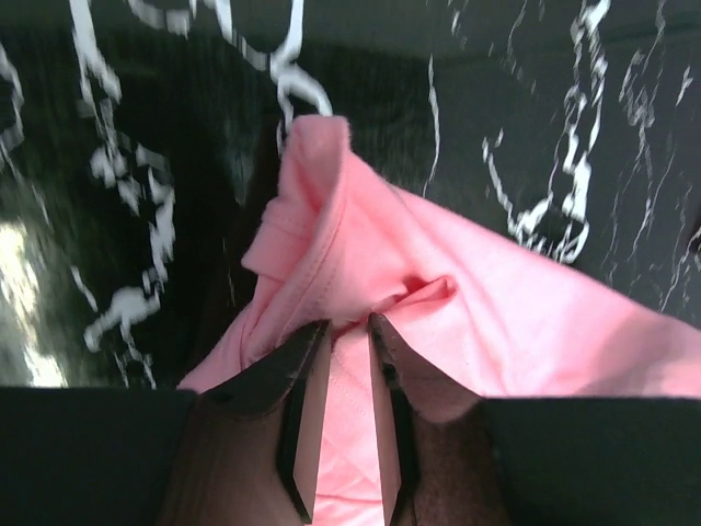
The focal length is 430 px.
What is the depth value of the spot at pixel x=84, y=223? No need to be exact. 11 centimetres.
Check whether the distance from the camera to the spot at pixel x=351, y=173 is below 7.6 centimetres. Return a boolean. False
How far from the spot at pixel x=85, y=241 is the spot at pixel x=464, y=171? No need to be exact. 13 centimetres.
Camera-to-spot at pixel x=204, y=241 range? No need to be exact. 13 centimetres.
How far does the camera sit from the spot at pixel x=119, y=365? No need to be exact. 13 centimetres.
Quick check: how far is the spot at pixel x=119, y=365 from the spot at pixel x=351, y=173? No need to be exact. 9 centimetres.
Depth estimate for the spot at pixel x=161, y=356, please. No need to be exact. 13 centimetres.
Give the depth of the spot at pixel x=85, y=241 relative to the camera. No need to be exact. 11 centimetres.
